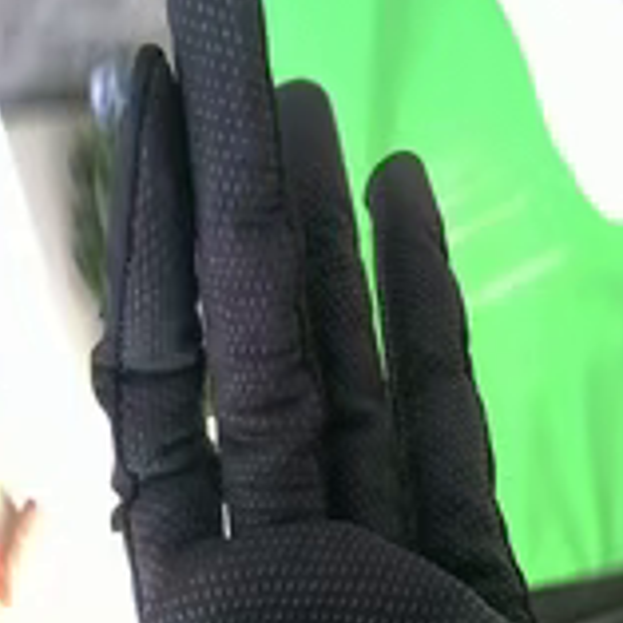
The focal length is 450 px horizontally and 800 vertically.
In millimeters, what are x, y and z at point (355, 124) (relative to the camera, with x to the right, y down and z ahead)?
(111, -261, 1132)

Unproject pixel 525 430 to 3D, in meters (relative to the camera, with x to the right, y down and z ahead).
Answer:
(0.547, 0.171, 1.114)

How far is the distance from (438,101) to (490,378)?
0.41 metres

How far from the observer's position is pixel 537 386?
1.10 metres

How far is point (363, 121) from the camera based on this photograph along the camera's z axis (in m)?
1.13

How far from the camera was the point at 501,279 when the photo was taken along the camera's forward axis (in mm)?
1088

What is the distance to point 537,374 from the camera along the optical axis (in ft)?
3.59

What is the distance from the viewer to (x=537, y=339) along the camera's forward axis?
1.08 meters

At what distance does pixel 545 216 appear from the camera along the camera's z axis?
1.05m

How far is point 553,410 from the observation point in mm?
1096

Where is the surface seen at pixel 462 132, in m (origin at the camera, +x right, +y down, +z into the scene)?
(0.364, -0.241, 1.077)

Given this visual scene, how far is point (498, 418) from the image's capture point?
112.4 centimetres

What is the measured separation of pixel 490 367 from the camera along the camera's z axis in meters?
1.11
